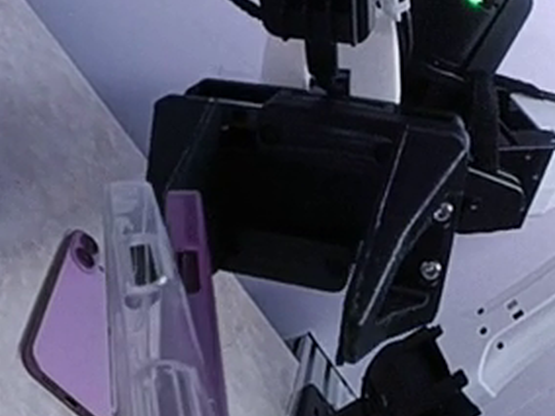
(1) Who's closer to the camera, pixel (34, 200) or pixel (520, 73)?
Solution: pixel (34, 200)
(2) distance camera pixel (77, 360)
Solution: 14.4 inches
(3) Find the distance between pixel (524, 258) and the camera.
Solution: 28.8 inches
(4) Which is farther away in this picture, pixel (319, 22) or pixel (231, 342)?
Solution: pixel (231, 342)
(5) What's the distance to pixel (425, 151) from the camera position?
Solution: 8.1 inches
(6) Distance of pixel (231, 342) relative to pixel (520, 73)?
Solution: 15.9 inches
